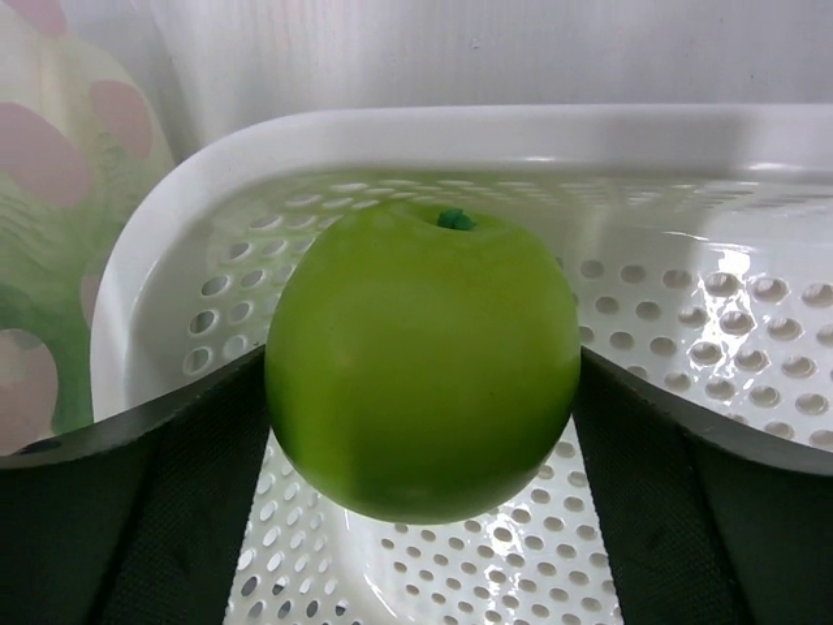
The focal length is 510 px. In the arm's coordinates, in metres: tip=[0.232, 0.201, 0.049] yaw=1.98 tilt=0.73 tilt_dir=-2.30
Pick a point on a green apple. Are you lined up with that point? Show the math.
Green apple: pixel (423, 365)
Where the gripper would land if it went straight down: (418, 373)
Error right in the image ≈ 0.018 m
Error up in the image ≈ 0.018 m
Image right, in the arm's axes = (cos(yaw), sin(yaw)) = (cos(1.98), sin(1.98)) = (-0.398, 0.917)
Image up, in the arm's axes = (-sin(yaw), cos(yaw)) = (-0.917, -0.398)
Move = error right × image right + error up × image up = 0.018 × (-0.398, 0.917) + 0.018 × (-0.917, -0.398) = (-0.024, 0.009) m
New position = tip + move = (0.232, 0.201) + (-0.024, 0.009) = (0.208, 0.210) m
Length of the move = √((-0.024)² + 0.009²) = 0.026 m
Lined up (within 0.02 m)? 0.026 ≥ 0.02, so no
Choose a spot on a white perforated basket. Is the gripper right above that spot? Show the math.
White perforated basket: pixel (391, 130)
Where the gripper would land if it went straight down: (418, 373)
Error right in the image ≈ 0.015 m (as if seen from straight overhead; perspective puts the point's pixel left of the landing spot)
Error up in the image ≈ 0.061 m
Image right, in the arm's axes = (cos(yaw), sin(yaw)) = (cos(1.98), sin(1.98)) = (-0.398, 0.917)
Image up, in the arm's axes = (-sin(yaw), cos(yaw)) = (-0.917, -0.398)
Move = error right × image right + error up × image up = 0.015 × (-0.398, 0.917) + 0.061 × (-0.917, -0.398) = (-0.062, -0.011) m
New position = tip + move = (0.232, 0.201) + (-0.062, -0.011) = (0.170, 0.190) m
Length of the move = √((-0.062)² + (-0.011)²) = 0.063 m
Lined up (within 0.02 m)? 0.063 ≥ 0.02, so no
